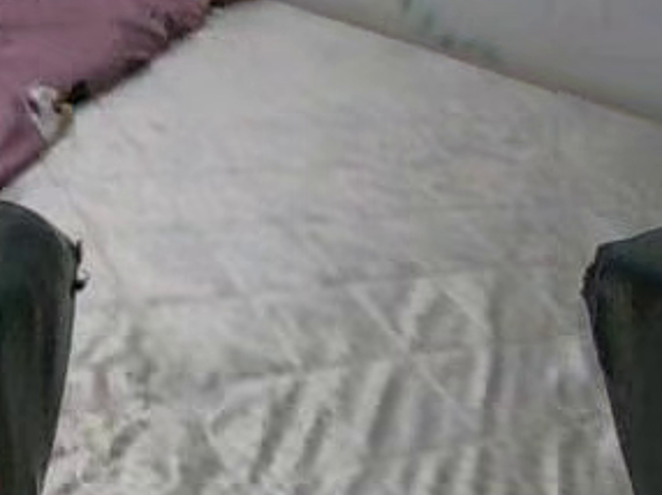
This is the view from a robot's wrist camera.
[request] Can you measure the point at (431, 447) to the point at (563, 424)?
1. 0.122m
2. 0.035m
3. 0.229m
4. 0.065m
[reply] 1. 0.122m
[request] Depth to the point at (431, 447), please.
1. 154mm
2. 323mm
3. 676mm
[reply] 3. 676mm
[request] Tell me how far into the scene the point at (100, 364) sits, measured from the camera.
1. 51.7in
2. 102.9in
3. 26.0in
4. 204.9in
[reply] 3. 26.0in
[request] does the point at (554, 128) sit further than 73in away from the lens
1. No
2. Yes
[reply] 1. No
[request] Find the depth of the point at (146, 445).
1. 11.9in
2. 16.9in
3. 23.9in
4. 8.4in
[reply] 3. 23.9in
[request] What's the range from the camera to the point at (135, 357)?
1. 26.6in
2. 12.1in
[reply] 1. 26.6in
